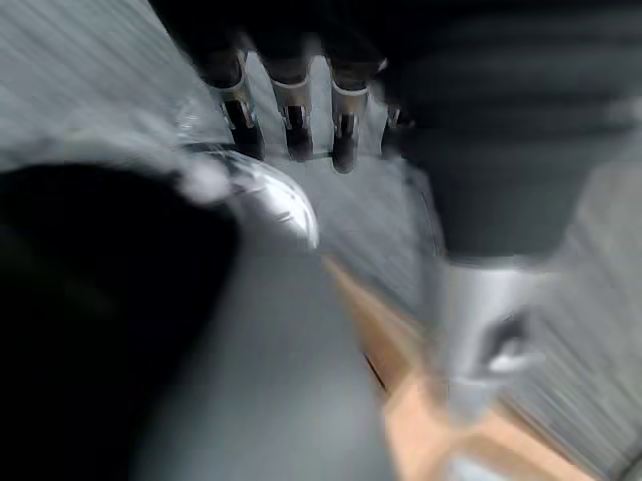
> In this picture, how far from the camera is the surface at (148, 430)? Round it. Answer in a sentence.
In this image, the depth of the surface at (148, 430) is roughly 8 cm.
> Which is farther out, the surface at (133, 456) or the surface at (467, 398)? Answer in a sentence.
For the surface at (133, 456) versus the surface at (467, 398), the deeper object is the surface at (467, 398).
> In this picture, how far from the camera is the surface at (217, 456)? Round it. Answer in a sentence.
The range from the camera to the surface at (217, 456) is 8 cm.
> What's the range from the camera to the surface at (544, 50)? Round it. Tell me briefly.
The surface at (544, 50) sits 11 cm from the camera.
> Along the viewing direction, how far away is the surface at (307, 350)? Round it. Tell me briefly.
The surface at (307, 350) sits 12 cm from the camera.
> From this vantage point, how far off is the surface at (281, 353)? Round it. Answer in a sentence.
Seen from the camera, the surface at (281, 353) lies at a depth of 11 cm.
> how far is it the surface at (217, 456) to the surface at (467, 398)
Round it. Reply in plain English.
Straight-line distance, the surface at (217, 456) to the surface at (467, 398): 18 cm.
